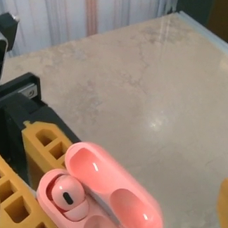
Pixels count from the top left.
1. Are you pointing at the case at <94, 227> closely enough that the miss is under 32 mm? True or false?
False
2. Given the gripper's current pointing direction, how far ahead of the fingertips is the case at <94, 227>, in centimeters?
About 2 cm
